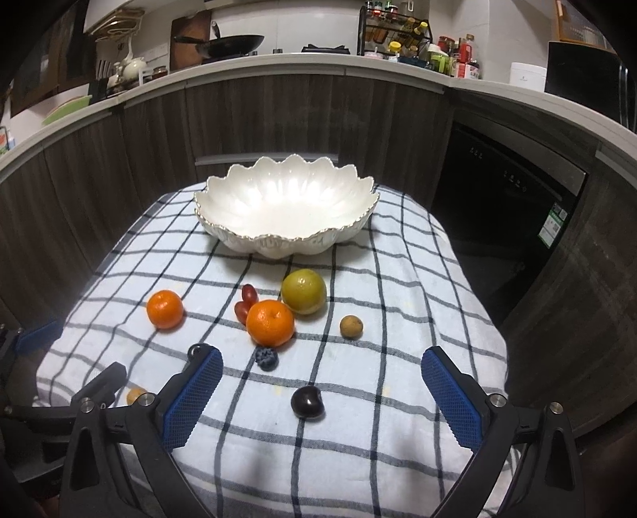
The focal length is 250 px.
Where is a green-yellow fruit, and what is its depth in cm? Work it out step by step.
Position in the image: (303, 292)
Opposite edges: (288, 275), (320, 307)
Span in the image = sqrt((320 - 288)^2 + (307 - 275)^2) = 45 px
True span: about 4.6 cm
Distance = focal length * true span / span in the image = 250 * 4.6 / 45 = 25.6 cm
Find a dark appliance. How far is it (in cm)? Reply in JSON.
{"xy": [505, 200], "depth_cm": 45.2}
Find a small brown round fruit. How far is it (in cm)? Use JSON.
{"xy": [350, 324], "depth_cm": 23.3}
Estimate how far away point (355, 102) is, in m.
0.68
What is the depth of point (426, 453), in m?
0.14
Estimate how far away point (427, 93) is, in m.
0.62
